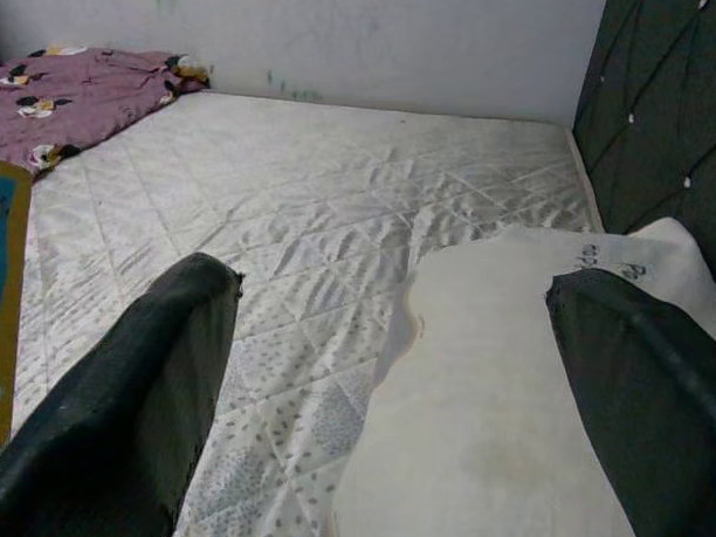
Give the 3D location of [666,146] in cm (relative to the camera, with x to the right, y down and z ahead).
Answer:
(40.0, -15.8, 62.2)

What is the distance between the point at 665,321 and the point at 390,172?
94.7 cm

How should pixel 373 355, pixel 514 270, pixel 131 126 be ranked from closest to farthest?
1. pixel 514 270
2. pixel 373 355
3. pixel 131 126

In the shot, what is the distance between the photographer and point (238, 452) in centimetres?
48.6

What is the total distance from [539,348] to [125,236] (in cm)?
69.1

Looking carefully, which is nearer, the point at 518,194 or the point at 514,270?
the point at 514,270

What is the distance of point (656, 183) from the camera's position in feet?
2.080

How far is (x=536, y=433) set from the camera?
30.8 centimetres

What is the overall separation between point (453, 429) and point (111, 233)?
701 mm

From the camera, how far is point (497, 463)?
11.78 inches

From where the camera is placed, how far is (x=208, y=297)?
83 mm

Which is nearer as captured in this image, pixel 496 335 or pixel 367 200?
pixel 496 335

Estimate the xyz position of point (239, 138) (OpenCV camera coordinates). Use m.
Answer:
(-0.286, -0.311, 1.144)

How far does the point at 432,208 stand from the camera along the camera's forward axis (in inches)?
34.81

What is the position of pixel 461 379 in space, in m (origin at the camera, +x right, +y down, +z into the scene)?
(0.078, 0.084, 0.364)

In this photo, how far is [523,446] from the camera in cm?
30.4

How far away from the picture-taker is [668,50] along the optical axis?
66.2 centimetres

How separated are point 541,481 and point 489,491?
0.030 meters

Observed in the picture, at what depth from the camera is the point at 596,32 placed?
108.3 centimetres

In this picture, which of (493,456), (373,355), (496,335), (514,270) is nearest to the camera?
(493,456)

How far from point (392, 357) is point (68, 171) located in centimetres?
89.2

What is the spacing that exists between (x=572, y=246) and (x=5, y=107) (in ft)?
4.682

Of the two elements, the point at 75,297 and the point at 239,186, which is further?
the point at 239,186
